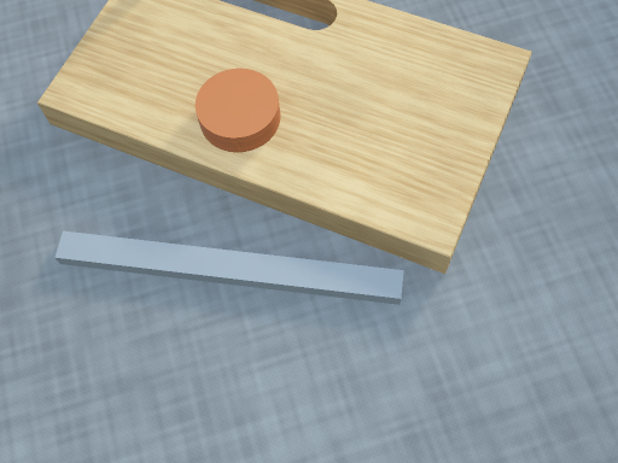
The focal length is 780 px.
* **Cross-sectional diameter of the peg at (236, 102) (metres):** 0.039
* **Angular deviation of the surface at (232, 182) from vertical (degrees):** 1
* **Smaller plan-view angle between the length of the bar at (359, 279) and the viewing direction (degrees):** 77
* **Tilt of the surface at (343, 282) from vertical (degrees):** 90
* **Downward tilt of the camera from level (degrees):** 64
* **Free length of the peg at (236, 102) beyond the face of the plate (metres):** 0.013
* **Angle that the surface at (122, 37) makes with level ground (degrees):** 0
